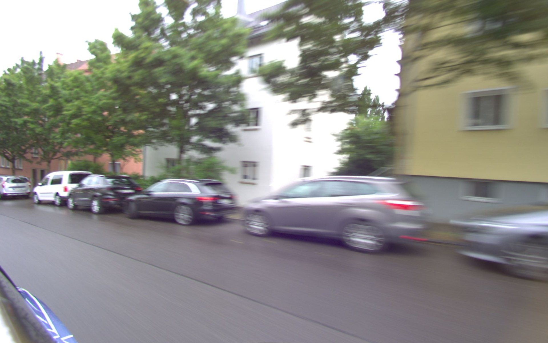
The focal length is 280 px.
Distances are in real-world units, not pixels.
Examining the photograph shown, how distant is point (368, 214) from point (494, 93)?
7.11m

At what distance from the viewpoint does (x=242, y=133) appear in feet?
52.0

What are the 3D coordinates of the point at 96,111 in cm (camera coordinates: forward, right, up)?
(1472, -895, 297)

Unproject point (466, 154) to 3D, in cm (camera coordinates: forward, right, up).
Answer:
(929, 641, 50)

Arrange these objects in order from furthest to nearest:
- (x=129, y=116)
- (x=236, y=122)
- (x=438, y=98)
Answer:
1. (x=129, y=116)
2. (x=236, y=122)
3. (x=438, y=98)

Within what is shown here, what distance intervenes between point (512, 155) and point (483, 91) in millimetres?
2190

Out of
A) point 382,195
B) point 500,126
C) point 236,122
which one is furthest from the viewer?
point 236,122

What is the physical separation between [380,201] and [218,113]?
9188mm

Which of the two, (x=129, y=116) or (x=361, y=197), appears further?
(x=129, y=116)

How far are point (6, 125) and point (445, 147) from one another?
30592 mm

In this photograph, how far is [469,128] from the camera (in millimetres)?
9366

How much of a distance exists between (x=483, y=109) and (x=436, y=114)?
2908 mm

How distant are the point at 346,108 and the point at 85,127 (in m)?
15.9

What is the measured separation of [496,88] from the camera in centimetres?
885

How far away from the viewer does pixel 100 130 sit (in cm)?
1656

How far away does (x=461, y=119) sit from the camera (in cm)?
939

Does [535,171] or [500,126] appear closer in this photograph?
[535,171]

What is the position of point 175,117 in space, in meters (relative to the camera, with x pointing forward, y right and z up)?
(13.02, -4.31, 2.37)

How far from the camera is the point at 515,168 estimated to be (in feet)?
27.8

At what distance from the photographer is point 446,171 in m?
9.64

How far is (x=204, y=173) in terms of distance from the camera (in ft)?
38.6

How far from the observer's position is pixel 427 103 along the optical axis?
10.1 m
